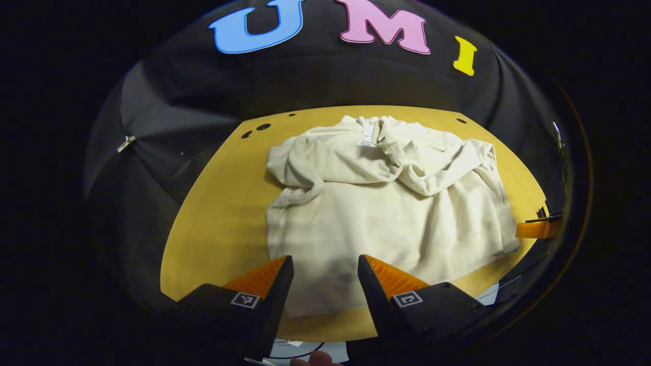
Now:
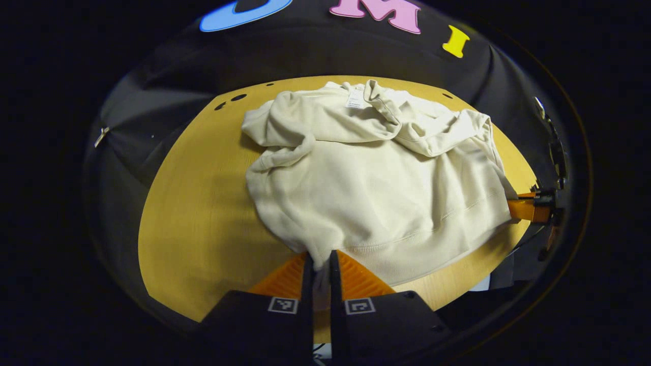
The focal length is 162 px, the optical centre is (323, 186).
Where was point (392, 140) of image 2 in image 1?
[395, 180]
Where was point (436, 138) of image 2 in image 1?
[435, 176]
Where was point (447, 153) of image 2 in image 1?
[447, 189]
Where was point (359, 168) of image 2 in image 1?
[361, 208]
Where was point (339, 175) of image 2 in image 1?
[343, 215]
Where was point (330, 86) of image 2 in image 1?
[346, 121]
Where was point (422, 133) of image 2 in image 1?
[421, 174]
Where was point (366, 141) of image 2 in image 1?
[371, 182]
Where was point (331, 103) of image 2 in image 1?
[344, 142]
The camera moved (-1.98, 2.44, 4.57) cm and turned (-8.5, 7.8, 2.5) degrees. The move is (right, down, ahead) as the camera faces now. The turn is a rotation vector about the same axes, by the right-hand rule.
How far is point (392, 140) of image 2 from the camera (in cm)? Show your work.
In image 1: (395, 180)
Lens distortion: too large to triangulate
Estimated depth: about 21.5 cm
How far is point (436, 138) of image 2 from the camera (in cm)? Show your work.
In image 1: (435, 176)
Lens distortion: too large to triangulate
Estimated depth: about 19.7 cm
